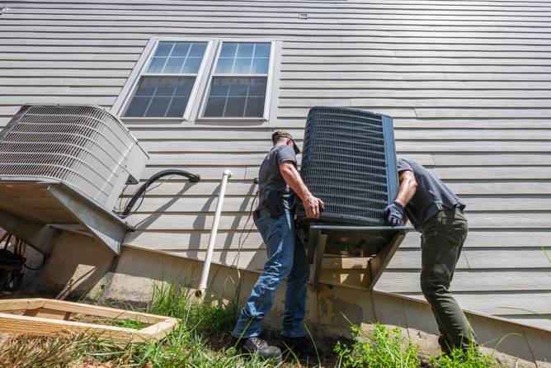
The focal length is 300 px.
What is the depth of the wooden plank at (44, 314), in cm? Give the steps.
Endpoints: (25, 310), (70, 316)
True size ≈ 30.4 cm
Apparent size = √((70 - 25)² + (316 - 310)²) = 45 px
Depth = focal length × true size / apparent size = 300 × 30.4 / 45 = 202.7 cm
